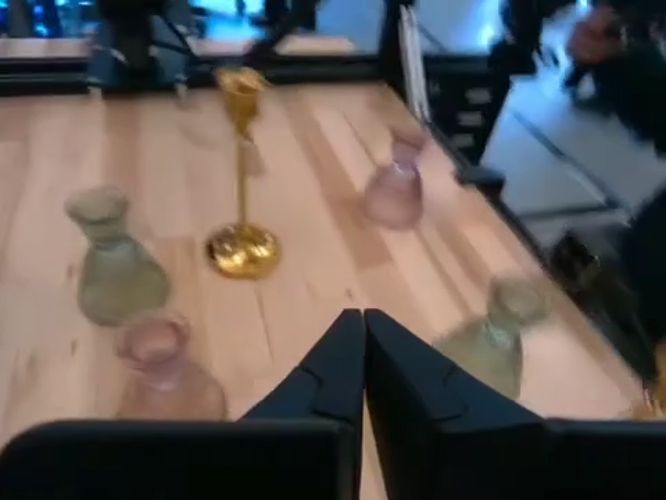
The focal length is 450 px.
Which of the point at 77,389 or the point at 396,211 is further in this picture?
the point at 396,211

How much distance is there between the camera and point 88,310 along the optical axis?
13.72 inches

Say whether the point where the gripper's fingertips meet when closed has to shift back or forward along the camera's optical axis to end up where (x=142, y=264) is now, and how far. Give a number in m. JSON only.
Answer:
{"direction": "forward", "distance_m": 0.231}

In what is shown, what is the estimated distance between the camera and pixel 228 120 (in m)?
0.581

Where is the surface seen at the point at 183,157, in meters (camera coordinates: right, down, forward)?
(-0.171, -0.106, 0.511)

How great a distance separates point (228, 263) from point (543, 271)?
30.2cm

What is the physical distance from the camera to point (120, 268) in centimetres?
33.4

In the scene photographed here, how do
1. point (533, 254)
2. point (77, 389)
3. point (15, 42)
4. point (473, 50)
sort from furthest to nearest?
point (473, 50)
point (15, 42)
point (533, 254)
point (77, 389)

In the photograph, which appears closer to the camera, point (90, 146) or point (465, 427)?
point (465, 427)

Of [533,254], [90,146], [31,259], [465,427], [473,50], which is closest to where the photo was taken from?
[465,427]

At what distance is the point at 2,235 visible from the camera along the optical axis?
39.4 centimetres

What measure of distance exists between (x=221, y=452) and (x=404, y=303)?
1.203 feet

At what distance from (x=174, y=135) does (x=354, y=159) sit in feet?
0.726

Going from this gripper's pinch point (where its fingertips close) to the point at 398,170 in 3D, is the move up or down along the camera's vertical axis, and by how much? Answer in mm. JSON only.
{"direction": "up", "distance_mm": 100}

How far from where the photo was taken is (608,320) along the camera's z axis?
39.2 centimetres

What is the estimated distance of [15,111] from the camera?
0.540m

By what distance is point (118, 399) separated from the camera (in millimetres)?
301

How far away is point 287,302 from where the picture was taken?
1.244ft

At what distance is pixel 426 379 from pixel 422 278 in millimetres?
355

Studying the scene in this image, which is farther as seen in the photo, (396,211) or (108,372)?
(396,211)

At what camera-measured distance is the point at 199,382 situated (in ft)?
0.984

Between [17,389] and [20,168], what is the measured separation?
27.0 cm

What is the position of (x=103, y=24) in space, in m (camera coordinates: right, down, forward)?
(-0.284, -0.278, 0.546)

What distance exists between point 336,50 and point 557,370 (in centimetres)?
57.7

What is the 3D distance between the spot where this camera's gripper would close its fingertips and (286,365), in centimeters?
24.0

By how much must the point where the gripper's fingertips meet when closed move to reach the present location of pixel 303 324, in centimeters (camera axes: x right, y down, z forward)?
(-3.2, 4.0, 25.6)

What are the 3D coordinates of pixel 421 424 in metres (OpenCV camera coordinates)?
(0.012, 0.024, 0.062)
